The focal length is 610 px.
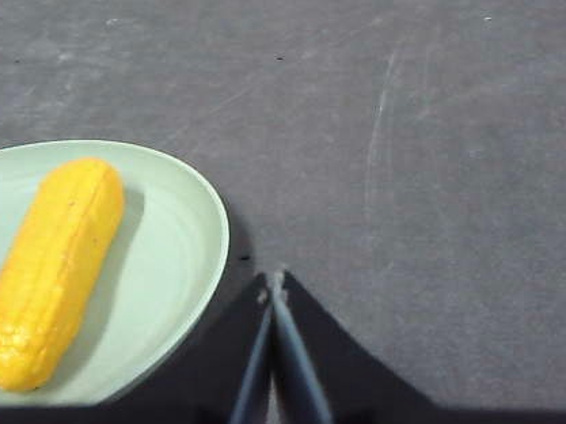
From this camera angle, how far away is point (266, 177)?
369 mm

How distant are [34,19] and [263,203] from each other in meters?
0.39

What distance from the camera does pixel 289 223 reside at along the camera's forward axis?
33.4 cm

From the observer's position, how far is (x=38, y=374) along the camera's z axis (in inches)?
9.35

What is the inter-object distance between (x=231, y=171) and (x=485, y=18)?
31.8 centimetres

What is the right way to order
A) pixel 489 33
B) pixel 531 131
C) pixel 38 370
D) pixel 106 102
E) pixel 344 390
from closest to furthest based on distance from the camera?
pixel 344 390 → pixel 38 370 → pixel 531 131 → pixel 106 102 → pixel 489 33

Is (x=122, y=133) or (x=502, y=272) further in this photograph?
(x=122, y=133)

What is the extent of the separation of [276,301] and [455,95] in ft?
1.18

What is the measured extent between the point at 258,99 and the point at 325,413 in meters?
0.38

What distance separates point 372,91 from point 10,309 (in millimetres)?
299

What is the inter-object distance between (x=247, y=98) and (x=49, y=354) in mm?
257

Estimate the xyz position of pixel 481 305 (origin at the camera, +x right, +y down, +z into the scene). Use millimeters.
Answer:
(90, 42, 283)

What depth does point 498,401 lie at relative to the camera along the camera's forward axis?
0.24 meters

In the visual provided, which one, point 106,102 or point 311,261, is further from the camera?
point 106,102

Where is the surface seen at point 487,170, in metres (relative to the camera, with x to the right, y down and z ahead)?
(0.121, -0.025, 0.364)

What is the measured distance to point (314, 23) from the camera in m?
0.56

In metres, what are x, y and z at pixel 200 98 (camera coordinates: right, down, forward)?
(-0.062, -0.085, 0.450)

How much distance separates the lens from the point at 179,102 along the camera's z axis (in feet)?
1.47

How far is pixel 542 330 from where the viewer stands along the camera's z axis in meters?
0.27

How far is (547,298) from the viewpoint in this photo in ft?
0.94

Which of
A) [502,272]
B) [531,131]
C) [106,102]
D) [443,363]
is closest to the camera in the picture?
[443,363]

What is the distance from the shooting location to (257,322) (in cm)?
10.6

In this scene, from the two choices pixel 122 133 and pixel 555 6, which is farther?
pixel 555 6
